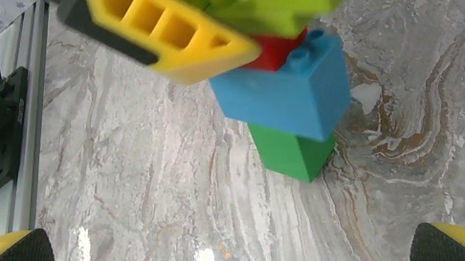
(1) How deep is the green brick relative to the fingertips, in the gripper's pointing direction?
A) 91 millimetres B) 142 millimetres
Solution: A) 91 millimetres
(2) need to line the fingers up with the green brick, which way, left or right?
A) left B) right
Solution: B) right
